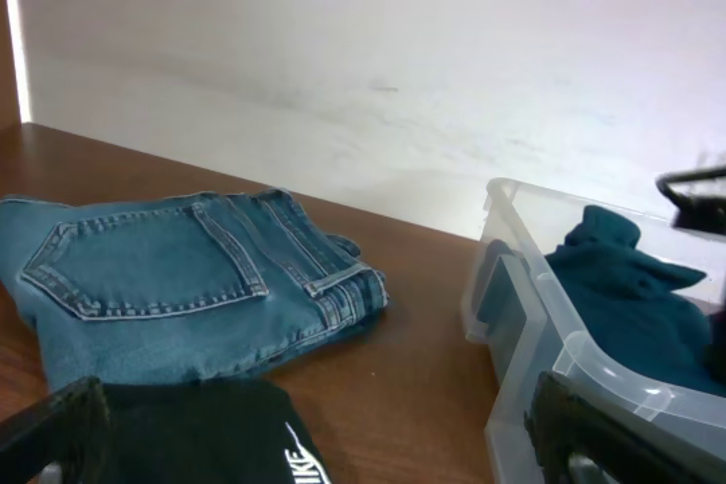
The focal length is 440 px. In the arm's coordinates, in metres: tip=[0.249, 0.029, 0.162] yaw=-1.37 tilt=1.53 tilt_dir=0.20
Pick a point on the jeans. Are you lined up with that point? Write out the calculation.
Jeans: pixel (178, 289)
Where the gripper would land if lowered straight down: below the picture
Error right in the picture ≈ -0.081 m
Error up in the picture ≈ 0.188 m
Picture right, in the arm's axes = (cos(yaw), sin(yaw)) = (cos(-1.37), sin(-1.37)) = (0.199, -0.980)
Picture up, in the arm's axes = (-sin(yaw), cos(yaw)) = (0.980, 0.199)
Move = error right × picture right + error up × picture up = -0.081 × (0.199, -0.980) + 0.188 × (0.980, 0.199) = (0.168, 0.117) m
New position = tip + move = (0.249, 0.029) + (0.168, 0.117) = (0.417, 0.146) m
Length of the move = √(0.168² + 0.117²) = 0.205 m
Lined up (within 0.02 m)? 0.205 ≥ 0.02, so no
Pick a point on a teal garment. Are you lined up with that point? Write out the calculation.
Teal garment: pixel (647, 324)
Where the gripper would land if lowered straight down: below the picture
Error right in the picture ≈ 0.253 m
Error up in the picture ≈ 0.179 m
Picture right, in the arm's axes = (cos(yaw), sin(yaw)) = (cos(-1.37), sin(-1.37)) = (0.199, -0.980)
Picture up, in the arm's axes = (-sin(yaw), cos(yaw)) = (0.980, 0.199)
Move = error right × picture right + error up × picture up = 0.253 × (0.199, -0.980) + 0.179 × (0.980, 0.199) = (0.226, -0.212) m
New position = tip + move = (0.249, 0.029) + (0.226, -0.212) = (0.475, -0.183) m
Length of the move = √(0.226² + (-0.212)²) = 0.310 m
Lined up (within 0.02 m)? 0.310 ≥ 0.02, so no
